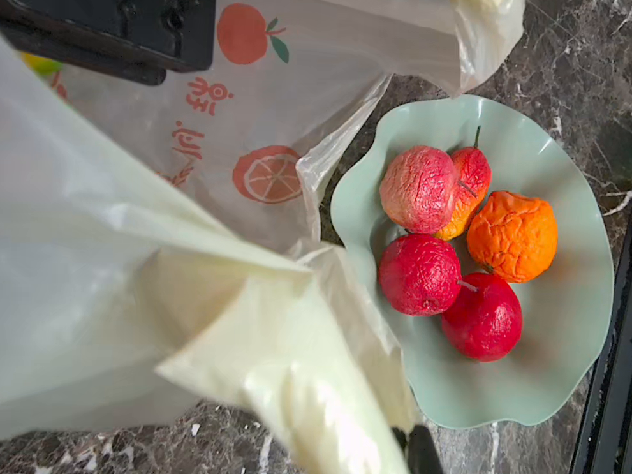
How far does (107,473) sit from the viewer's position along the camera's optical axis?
29.1 centimetres

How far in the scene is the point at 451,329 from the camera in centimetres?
30.0

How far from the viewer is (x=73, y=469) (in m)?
0.290

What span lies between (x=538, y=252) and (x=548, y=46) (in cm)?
26.0

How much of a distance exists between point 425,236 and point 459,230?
52mm

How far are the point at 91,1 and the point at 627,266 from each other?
0.453 meters

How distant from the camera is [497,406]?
269 millimetres

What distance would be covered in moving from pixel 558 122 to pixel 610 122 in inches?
2.89

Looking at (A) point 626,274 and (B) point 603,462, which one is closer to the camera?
(B) point 603,462

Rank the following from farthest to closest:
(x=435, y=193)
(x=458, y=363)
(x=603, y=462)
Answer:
1. (x=603, y=462)
2. (x=458, y=363)
3. (x=435, y=193)

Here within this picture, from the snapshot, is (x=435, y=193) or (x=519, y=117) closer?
(x=435, y=193)

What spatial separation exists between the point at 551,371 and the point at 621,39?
403 millimetres

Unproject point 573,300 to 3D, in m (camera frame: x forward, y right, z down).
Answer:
(0.307, 0.203, 0.047)

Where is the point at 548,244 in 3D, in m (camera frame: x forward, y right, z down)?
(0.294, 0.174, 0.005)

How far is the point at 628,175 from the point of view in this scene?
399mm

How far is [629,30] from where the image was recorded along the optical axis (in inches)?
17.62

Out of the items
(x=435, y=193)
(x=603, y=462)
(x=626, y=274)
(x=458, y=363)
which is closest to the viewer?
(x=435, y=193)

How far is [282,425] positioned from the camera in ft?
0.230

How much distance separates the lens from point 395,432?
0.082 m

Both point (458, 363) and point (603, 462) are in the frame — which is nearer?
point (458, 363)

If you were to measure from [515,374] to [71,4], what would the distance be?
0.309 metres

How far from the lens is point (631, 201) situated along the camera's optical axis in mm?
393

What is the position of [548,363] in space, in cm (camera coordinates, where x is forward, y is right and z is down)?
(29.4, 17.2, 8.8)
